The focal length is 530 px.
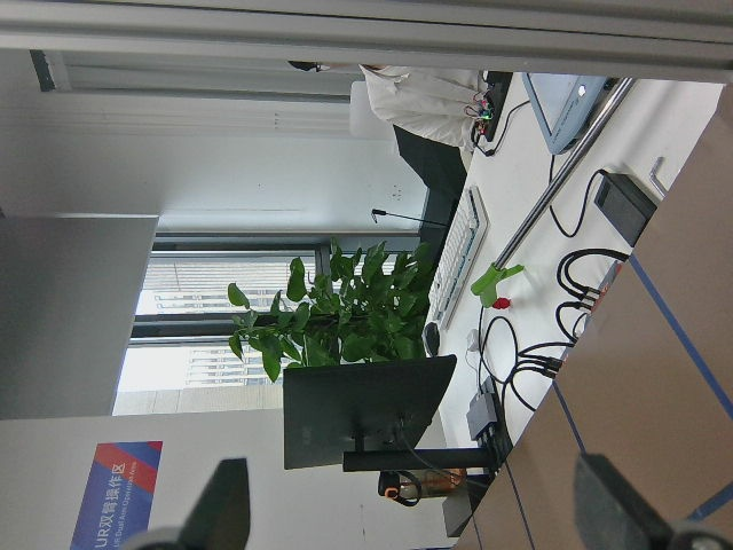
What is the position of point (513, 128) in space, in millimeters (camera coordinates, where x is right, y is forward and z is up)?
(282, 1038, 285)

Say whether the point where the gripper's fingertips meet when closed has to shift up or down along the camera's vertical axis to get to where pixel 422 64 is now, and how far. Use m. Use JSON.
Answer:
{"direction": "up", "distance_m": 0.203}

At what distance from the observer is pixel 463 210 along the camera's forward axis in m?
1.269

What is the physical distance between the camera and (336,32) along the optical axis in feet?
1.135

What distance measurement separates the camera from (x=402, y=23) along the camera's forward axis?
0.346m

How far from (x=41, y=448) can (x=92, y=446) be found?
0.217m

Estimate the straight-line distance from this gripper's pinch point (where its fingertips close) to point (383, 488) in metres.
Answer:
1.228

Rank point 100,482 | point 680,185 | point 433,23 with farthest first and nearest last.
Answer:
point 100,482 > point 680,185 > point 433,23

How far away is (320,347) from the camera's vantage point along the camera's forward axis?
295.3 cm

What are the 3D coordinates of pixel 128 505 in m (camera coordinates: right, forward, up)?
(-1.017, 2.252, -0.978)

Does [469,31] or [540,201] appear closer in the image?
[469,31]

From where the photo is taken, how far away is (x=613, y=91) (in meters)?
0.714

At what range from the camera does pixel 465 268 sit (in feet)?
4.247

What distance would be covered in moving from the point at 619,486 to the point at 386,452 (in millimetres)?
1045

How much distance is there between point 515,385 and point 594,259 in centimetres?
33.3

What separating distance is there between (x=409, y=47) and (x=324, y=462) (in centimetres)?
106.0

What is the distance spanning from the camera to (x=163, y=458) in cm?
242.6

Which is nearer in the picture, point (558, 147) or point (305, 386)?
point (558, 147)

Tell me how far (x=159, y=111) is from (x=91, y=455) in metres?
2.091

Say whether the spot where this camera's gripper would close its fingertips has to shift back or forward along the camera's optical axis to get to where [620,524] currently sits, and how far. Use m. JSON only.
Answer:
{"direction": "back", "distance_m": 0.043}

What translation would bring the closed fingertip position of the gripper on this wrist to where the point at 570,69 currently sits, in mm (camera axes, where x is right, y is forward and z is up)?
(134, 224, 206)

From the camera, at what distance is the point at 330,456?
3.981 ft

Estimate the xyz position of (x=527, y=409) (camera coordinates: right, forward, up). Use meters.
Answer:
(0.286, 0.962, -0.243)

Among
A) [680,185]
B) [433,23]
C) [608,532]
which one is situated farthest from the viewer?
[680,185]

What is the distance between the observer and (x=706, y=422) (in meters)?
0.472

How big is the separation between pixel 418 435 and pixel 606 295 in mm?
676

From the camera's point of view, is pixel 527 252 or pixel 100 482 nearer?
pixel 527 252
